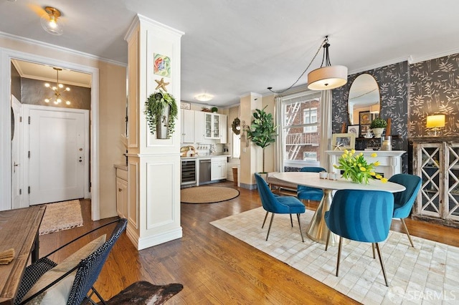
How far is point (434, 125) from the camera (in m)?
3.023
